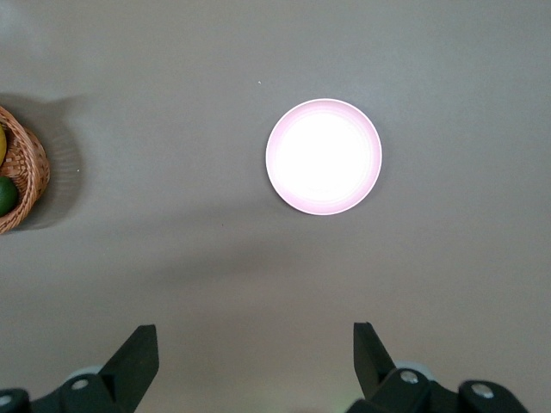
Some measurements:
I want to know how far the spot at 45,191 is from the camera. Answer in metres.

0.630 m.

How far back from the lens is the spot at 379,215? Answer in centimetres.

60.4 cm.

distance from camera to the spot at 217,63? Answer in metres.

0.575 m.

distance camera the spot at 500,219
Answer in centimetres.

59.4 cm.

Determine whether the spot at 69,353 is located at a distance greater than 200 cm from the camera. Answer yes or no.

No.

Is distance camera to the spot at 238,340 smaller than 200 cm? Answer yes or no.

Yes.

